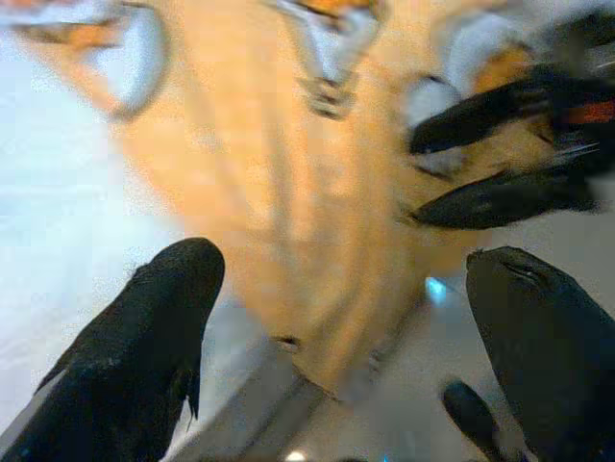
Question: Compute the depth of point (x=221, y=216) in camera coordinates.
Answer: roughly 0.265 m

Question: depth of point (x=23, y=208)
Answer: roughly 0.272 m

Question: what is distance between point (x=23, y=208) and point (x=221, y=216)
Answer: roughly 0.142 m

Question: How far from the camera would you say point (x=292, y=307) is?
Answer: roughly 0.299 m

